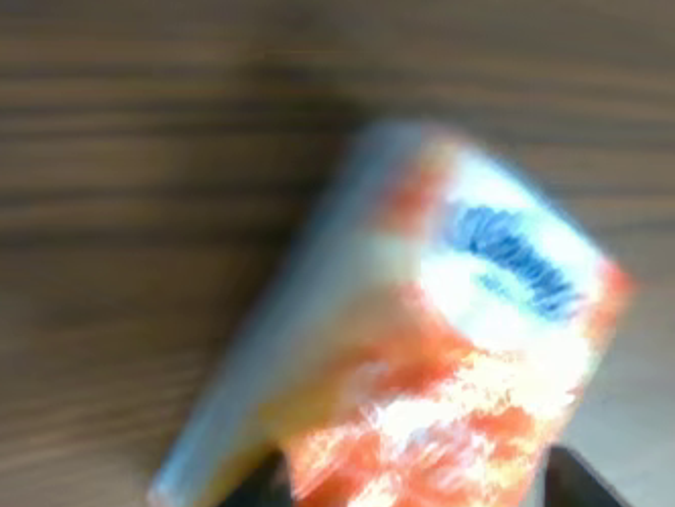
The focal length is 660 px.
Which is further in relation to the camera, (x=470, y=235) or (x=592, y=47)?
(x=592, y=47)

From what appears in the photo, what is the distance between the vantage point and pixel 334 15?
11.3 cm

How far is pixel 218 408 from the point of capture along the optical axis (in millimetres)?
112

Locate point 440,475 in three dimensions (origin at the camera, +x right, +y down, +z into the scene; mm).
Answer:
(17, 35, 104)

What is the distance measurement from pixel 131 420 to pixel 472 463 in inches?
2.18

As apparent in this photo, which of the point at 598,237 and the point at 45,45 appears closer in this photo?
the point at 45,45

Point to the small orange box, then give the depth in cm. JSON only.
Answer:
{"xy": [425, 361], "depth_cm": 10.1}

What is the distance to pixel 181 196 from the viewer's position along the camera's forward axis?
10.8cm

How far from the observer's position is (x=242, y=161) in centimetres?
11.1

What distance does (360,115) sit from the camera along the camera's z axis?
0.387ft

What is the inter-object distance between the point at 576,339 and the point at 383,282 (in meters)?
0.037

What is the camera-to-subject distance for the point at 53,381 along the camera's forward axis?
4.14 inches

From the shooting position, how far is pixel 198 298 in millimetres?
112

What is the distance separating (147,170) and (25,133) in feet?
0.055

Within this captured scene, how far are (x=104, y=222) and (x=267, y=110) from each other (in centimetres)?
3.1

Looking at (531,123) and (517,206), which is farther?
(531,123)

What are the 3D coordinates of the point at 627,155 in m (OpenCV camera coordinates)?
(0.068, -0.023, 0.147)

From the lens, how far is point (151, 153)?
105 mm
